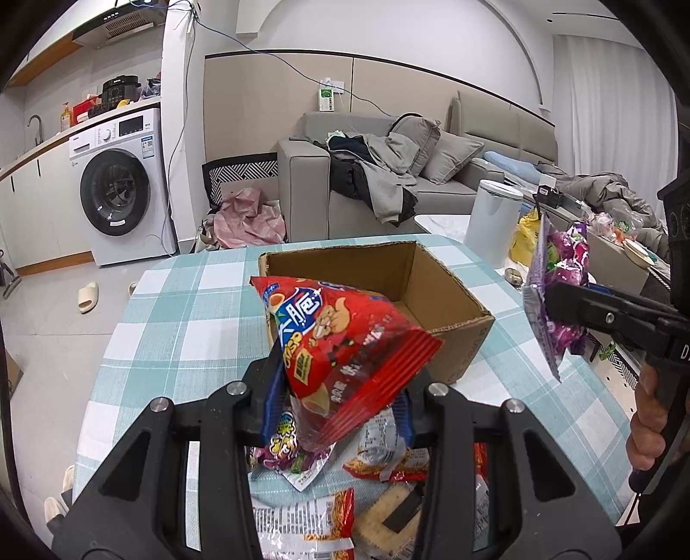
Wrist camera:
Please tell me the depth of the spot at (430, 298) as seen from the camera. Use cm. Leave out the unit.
30.8
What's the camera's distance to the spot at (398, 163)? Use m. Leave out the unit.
1.391
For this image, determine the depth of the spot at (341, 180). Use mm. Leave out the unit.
1187
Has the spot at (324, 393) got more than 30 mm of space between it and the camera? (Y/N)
Y.
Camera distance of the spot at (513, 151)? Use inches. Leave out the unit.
82.5
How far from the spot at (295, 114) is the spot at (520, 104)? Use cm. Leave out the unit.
249.0
